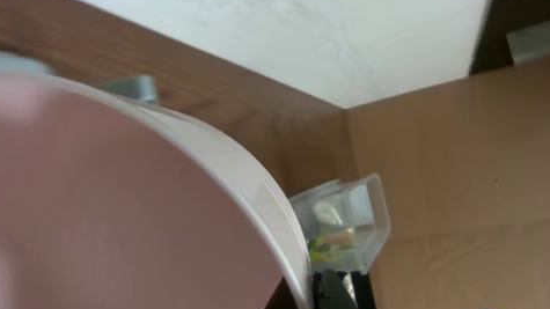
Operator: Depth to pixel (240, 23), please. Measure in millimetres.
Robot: 429
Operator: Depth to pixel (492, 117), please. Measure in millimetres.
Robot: 943
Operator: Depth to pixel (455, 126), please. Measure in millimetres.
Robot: 986
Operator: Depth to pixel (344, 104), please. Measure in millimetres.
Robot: 1066
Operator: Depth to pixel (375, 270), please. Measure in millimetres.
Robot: 1074
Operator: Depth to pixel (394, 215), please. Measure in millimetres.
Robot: 1060
